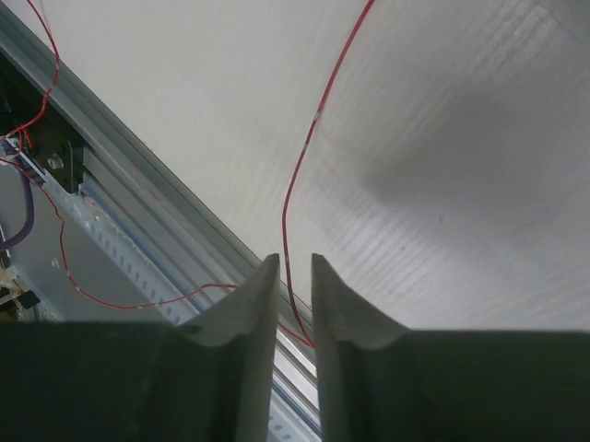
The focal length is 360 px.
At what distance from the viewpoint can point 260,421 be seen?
0.259 ft

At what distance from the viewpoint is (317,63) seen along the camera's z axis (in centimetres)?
14.4

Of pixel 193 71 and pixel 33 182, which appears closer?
pixel 193 71

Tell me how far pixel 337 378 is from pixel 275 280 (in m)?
0.062

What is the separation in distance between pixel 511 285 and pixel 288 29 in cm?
13.6

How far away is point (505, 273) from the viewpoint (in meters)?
0.141

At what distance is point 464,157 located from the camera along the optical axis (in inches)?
5.12

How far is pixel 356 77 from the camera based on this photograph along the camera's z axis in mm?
138

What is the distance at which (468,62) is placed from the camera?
0.116 meters

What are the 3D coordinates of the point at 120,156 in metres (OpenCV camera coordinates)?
(-0.128, -0.048, 0.257)

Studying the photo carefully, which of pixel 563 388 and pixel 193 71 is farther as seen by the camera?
pixel 193 71

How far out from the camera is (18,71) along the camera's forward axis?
0.280 metres

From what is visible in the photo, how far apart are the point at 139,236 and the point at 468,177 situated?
0.254 meters

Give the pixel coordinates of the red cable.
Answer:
[300, 161]

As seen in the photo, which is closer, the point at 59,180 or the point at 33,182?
the point at 59,180

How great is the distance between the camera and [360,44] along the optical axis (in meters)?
0.132

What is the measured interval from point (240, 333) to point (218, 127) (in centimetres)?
14.3

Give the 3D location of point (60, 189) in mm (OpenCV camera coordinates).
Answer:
(-231, -33, 345)
